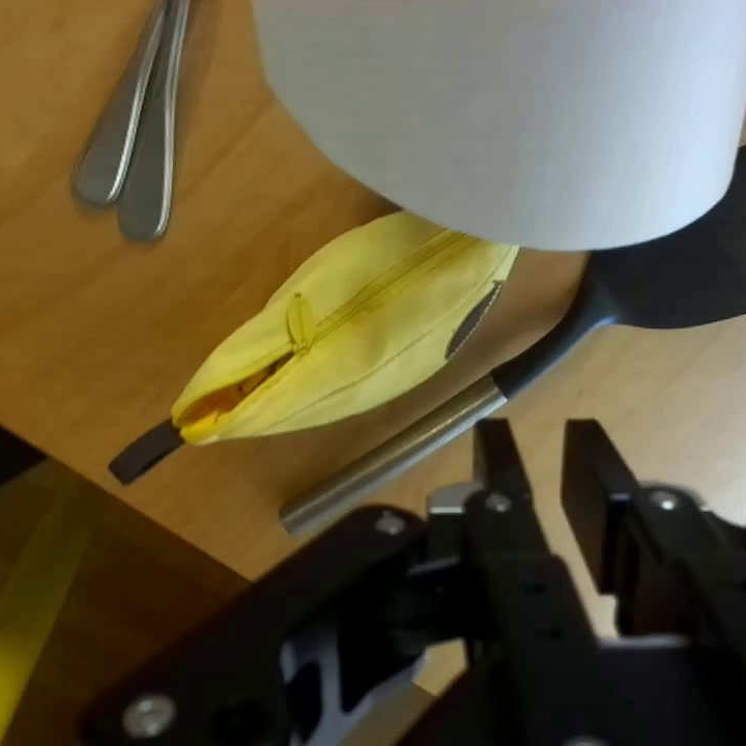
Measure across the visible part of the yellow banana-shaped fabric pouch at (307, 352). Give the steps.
Actual size ≈ 7.6 cm
Opposite edges: (263, 307), (364, 410)
Size in pixels = √((364 - 263)² + (410 - 307)²) = 144 px
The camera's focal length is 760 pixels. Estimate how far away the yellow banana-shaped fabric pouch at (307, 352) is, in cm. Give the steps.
Distance from the camera = focal length · actual size / size in pixels = 760 · 7.6 / 144 = 40.1 cm
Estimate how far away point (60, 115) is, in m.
0.37
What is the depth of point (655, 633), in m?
0.11
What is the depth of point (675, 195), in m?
0.18
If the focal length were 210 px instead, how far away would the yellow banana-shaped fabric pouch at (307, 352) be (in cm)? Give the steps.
Distance from the camera = focal length · actual size / size in pixels = 210 · 7.6 / 144 = 11.1 cm
